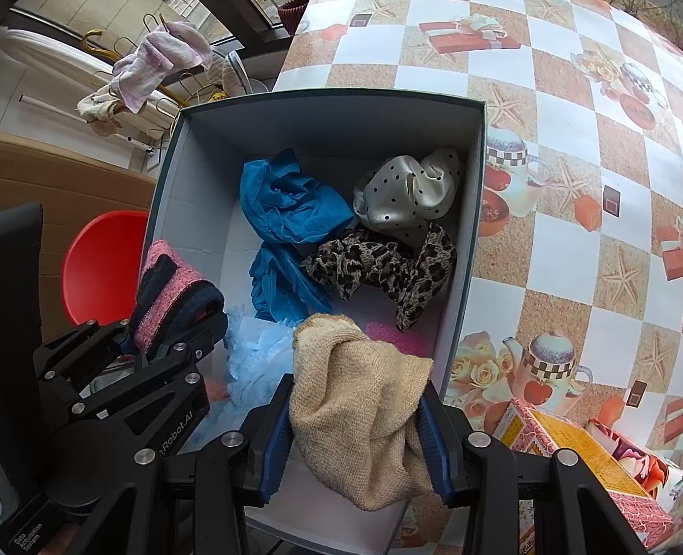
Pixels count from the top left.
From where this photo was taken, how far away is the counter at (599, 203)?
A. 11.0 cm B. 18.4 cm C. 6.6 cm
B
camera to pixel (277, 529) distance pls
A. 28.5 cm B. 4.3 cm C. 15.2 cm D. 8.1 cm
C
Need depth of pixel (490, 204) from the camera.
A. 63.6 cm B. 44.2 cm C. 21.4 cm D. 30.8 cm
C
